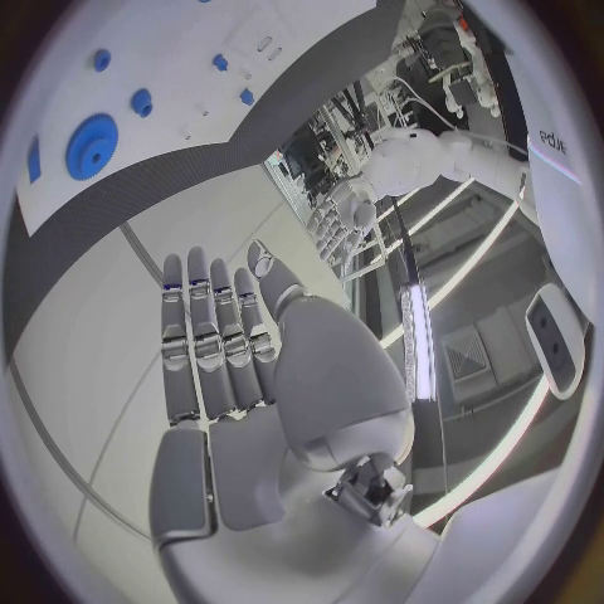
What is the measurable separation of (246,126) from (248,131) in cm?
3.1

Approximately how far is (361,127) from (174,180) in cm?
76.3

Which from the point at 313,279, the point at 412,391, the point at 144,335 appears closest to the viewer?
the point at 412,391

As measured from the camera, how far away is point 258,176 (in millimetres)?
1153

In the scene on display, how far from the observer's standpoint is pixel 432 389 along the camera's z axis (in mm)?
422

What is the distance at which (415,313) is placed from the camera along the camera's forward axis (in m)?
0.557

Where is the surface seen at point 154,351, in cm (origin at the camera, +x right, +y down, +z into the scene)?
(-84.0, 23.7, 78.8)

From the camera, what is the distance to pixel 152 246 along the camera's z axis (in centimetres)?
80.5

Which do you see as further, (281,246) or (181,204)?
(281,246)

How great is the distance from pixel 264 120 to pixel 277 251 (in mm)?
934

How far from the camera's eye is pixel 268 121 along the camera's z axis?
341 mm

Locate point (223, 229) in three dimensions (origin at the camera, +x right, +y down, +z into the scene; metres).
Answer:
(-0.486, -0.389, 1.046)

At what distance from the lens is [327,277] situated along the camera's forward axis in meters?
1.501

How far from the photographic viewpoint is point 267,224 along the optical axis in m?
1.212

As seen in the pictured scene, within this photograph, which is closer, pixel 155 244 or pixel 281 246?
pixel 155 244

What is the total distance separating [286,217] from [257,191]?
0.277 metres

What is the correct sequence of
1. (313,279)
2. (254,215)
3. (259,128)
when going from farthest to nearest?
(313,279), (254,215), (259,128)

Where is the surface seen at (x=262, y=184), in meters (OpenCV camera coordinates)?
(-0.255, -0.720, 1.171)

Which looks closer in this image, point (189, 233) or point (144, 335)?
point (144, 335)

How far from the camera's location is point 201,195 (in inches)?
37.44

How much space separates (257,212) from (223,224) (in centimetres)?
26.4

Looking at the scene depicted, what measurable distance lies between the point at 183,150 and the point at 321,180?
1758mm

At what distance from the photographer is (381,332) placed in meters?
2.626
